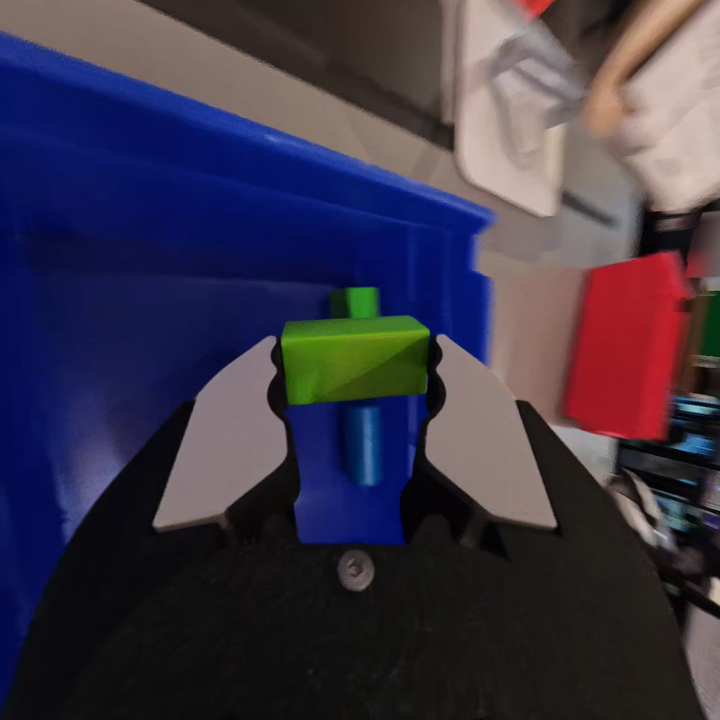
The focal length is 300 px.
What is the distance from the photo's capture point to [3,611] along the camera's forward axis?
0.101m

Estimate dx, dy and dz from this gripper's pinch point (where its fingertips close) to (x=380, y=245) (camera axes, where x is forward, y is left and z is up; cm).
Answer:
(4.5, -1.4, 6.2)

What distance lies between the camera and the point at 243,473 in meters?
0.068

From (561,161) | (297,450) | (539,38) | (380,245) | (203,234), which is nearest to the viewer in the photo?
(203,234)

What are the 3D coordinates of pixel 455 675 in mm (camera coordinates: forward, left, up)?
(39, -12, -41)

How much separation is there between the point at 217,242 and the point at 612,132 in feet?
0.883

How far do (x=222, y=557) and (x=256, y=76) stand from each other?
24.2 cm

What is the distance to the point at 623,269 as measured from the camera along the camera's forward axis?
0.490 metres

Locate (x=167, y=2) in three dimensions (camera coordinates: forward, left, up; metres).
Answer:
(0.151, 0.096, 0.178)

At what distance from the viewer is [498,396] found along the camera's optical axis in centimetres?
9.1

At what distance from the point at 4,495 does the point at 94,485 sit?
3.6cm

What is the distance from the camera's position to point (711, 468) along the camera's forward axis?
107.23 inches

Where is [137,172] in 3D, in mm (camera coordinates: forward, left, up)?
(96, 71, 60)

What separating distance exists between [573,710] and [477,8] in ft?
1.490

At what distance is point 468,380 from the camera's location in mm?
98

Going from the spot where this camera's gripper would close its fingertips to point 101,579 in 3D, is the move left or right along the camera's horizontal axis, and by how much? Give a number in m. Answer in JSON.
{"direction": "left", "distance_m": 0.043}

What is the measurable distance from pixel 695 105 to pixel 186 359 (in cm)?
37.1

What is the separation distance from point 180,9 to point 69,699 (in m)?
0.257

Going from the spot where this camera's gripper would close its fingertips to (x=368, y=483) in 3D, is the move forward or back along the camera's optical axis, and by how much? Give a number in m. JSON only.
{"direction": "forward", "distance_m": 0.080}

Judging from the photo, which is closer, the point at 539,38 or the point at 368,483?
the point at 368,483

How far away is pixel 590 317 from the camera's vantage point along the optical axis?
517mm

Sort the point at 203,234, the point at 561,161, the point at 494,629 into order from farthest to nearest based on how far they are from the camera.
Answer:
the point at 561,161 → the point at 203,234 → the point at 494,629

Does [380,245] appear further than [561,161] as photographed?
No

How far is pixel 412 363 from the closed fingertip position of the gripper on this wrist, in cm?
3.0

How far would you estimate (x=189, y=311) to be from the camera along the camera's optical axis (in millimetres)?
168

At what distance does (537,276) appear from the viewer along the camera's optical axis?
0.425m

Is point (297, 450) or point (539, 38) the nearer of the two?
point (297, 450)
